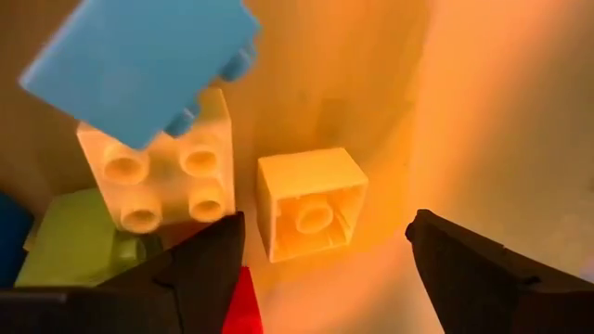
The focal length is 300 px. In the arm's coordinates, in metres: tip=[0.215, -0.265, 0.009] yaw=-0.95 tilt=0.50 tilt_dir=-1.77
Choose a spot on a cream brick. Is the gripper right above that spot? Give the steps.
Cream brick: at (159, 176)
Where the gripper would land: (327, 222)
Gap right in the image ≈ -0.046 m
Gap up in the image ≈ 0.038 m
Image right, in the arm's axes = (cos(yaw), sin(yaw)) = (cos(-0.95), sin(-0.95)) = (0.582, -0.813)
Image up, in the arm's axes = (-sin(yaw), cos(yaw)) = (0.813, 0.582)
Move = gap right * image right + gap up * image up = -0.046 * (0.582, -0.813) + 0.038 * (0.813, 0.582) = (0.004, 0.060) m
Target = tip + move = (0.215, -0.265) + (0.004, 0.060) = (0.219, -0.205) m
Distance to move = sqrt(0.004^2 + 0.060^2) = 0.060 m
Lined up (within 0.02 m)? 0.060 >= 0.02, so no
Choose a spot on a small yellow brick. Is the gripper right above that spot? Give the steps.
Small yellow brick: at (311, 204)
Where the gripper would land: (327, 222)
Gap right in the image ≈ -0.007 m
Gap up in the image ≈ 0.013 m
Image right, in the arm's axes = (cos(yaw), sin(yaw)) = (cos(-0.95), sin(-0.95)) = (0.582, -0.813)
Image up, in the arm's axes = (-sin(yaw), cos(yaw)) = (0.813, 0.582)
Move = gap right * image right + gap up * image up = -0.007 * (0.582, -0.813) + 0.013 * (0.813, 0.582) = (0.006, 0.013) m
Target = tip + move = (0.215, -0.265) + (0.006, 0.013) = (0.221, -0.252) m
Distance to move = sqrt(0.006^2 + 0.013^2) = 0.014 m
Lined up (within 0.02 m)? 0.014 < 0.02, so yes
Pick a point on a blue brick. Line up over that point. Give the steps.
Blue brick: at (139, 64)
Where the gripper would land: (327, 222)
Gap right in the image ≈ -0.041 m
Gap up in the image ≈ 0.068 m
Image right, in the arm's axes = (cos(yaw), sin(yaw)) = (cos(-0.95), sin(-0.95)) = (0.582, -0.813)
Image up, in the arm's axes = (-sin(yaw), cos(yaw)) = (0.813, 0.582)
Move = gap right * image right + gap up * image up = -0.041 * (0.582, -0.813) + 0.068 * (0.813, 0.582) = (0.031, 0.073) m
Target = tip + move = (0.215, -0.265) + (0.031, 0.073) = (0.246, -0.192) m
Distance to move = sqrt(0.031^2 + 0.073^2) = 0.079 m
Lined up to begin with (within 0.02 m)? 0.079 >= 0.02, so no
